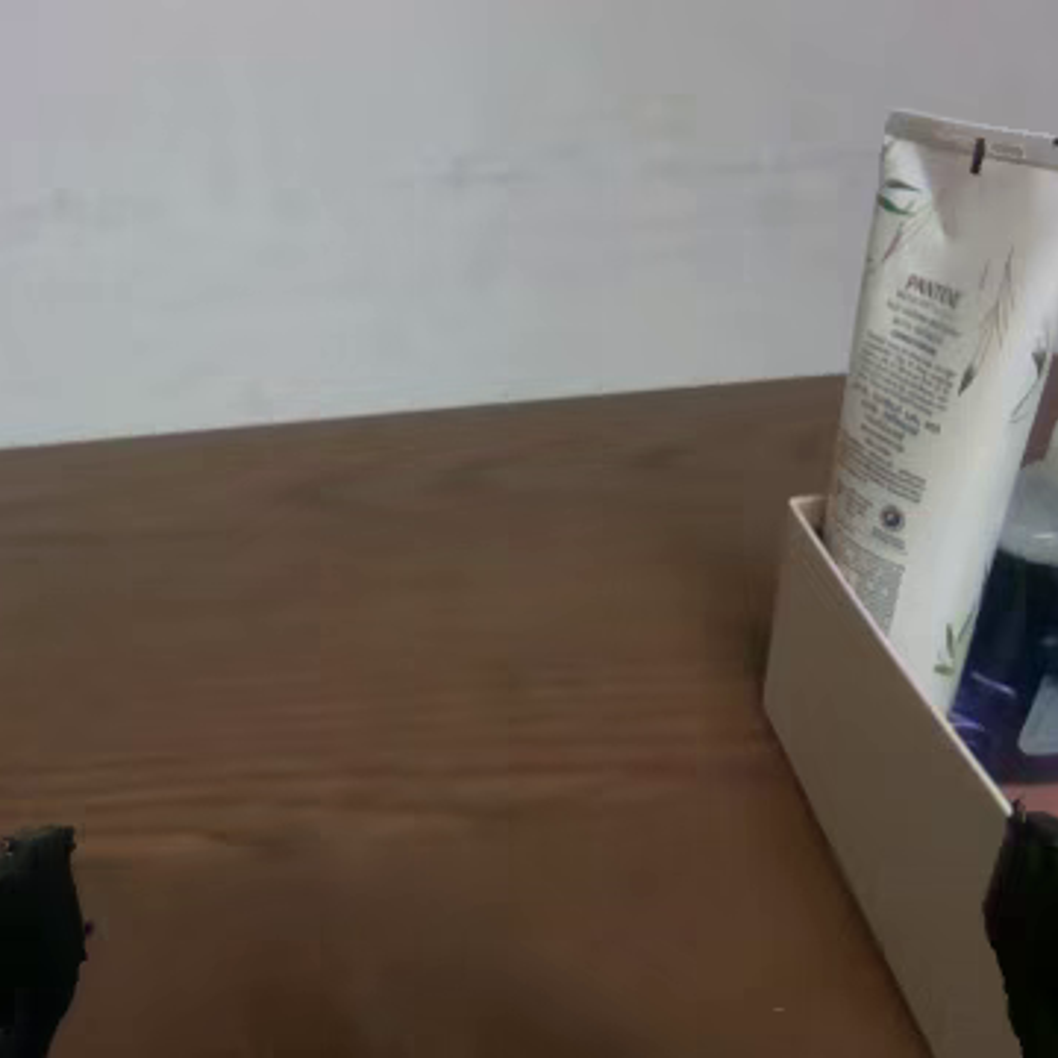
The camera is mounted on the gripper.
Is it true that the white tube is anywhere but the left half of the image? Yes.
With x increasing rightward, is the step dx from the image centre to the white tube positive? Yes.
